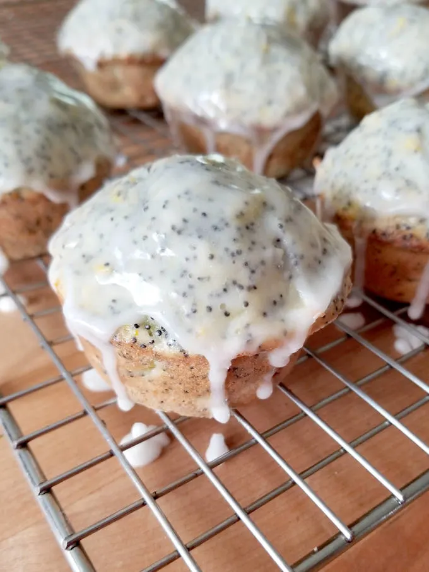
If I'm looking through this camera, how far away is the glazed muffin at pixel column 195, row 284? Roughly is fine.
Answer:
Close to 224 millimeters.
From the camera, how far is the spot at pixel column 425, row 212? Roughly is fine.
Answer:
Looks like 264 millimeters.
I'd like the distance from the camera to the spot at pixel column 0, row 470. Roughly is fine.
Answer:
241 millimeters.
Give me the depth of the spot at pixel column 132, row 253. Roughly is fine.
Answer:
Approximately 230 millimeters.
Work out how far the spot at pixel column 196, row 298 is from the camera's viewpoint. Roughly is fine.
Answer:
Its depth is about 223 millimeters.
